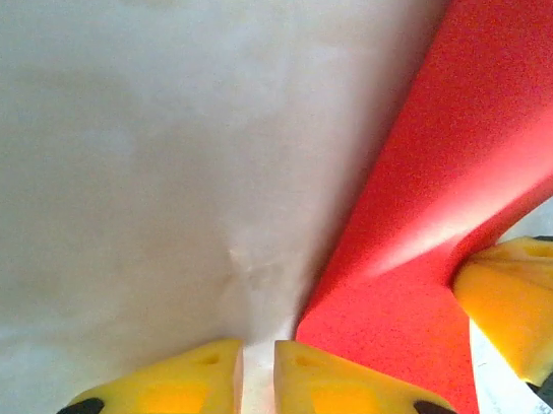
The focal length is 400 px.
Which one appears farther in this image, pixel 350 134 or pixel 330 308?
pixel 330 308

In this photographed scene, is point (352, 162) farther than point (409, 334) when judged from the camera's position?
No

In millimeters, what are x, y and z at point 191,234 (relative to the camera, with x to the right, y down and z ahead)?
(-16, 5, 75)

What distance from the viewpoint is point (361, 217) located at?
0.100 metres

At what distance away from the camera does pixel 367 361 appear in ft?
0.431

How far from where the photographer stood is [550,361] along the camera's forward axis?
121 mm

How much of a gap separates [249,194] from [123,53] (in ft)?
0.113

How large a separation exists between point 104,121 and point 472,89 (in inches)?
3.22

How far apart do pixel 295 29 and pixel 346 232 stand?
5.0 centimetres

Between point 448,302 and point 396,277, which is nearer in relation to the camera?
point 396,277

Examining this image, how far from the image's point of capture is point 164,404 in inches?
2.76

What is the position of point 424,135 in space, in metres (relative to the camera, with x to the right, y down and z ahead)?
(0.035, -0.017, 0.097)

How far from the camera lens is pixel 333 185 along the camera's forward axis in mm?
93

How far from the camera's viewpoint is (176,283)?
77mm

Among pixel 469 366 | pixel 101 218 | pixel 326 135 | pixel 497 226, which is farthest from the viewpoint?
pixel 469 366

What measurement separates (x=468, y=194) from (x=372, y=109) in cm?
3.7

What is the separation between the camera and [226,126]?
71 millimetres

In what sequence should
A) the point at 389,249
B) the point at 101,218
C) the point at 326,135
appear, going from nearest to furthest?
the point at 101,218 < the point at 326,135 < the point at 389,249

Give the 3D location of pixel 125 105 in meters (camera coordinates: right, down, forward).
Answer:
(-0.023, -0.015, 0.059)

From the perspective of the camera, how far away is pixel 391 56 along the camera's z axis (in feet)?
0.288

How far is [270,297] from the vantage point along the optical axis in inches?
3.74

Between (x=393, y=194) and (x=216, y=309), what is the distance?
0.167ft

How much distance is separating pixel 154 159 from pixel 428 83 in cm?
6.6
